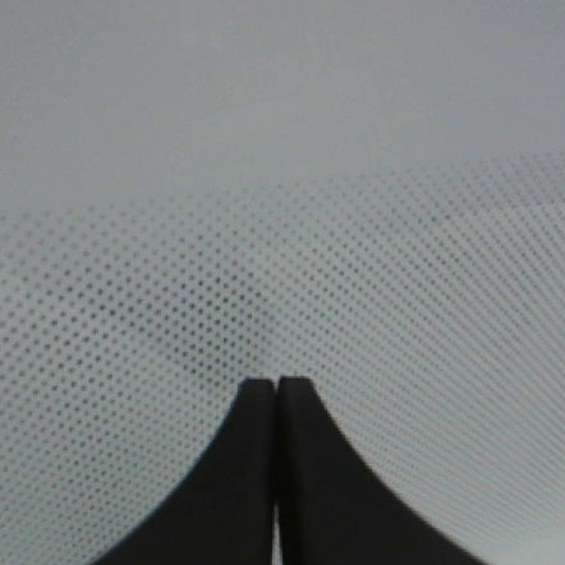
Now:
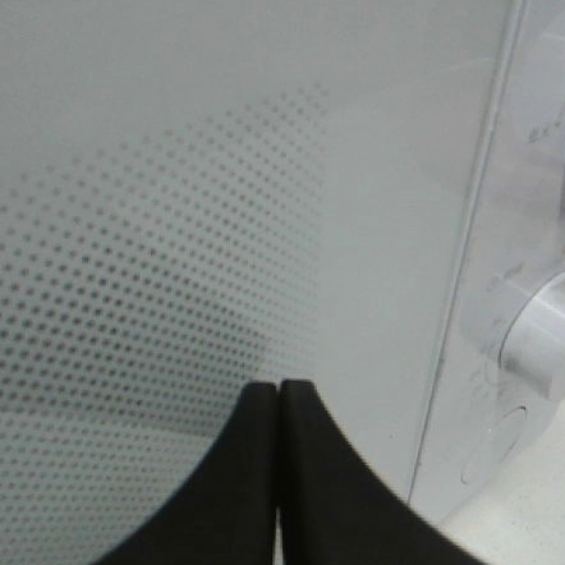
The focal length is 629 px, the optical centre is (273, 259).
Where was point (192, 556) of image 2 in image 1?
on the gripper
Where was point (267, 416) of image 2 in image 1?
on the gripper
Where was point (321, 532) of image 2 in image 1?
on the gripper
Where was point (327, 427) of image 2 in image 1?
on the gripper
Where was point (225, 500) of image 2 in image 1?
on the gripper
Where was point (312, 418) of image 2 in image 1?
on the gripper
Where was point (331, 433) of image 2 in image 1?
on the gripper
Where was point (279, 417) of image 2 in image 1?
on the gripper
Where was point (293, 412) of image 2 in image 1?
on the gripper
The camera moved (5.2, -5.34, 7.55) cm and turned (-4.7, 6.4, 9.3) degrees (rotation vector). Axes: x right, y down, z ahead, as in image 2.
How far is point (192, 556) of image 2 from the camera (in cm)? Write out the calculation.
In image 1: it moves with the camera, so can't triangulate
Estimated depth: about 6.5 cm
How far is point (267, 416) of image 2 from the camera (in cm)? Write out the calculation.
In image 1: it moves with the camera, so can't triangulate
Estimated depth: about 10.0 cm
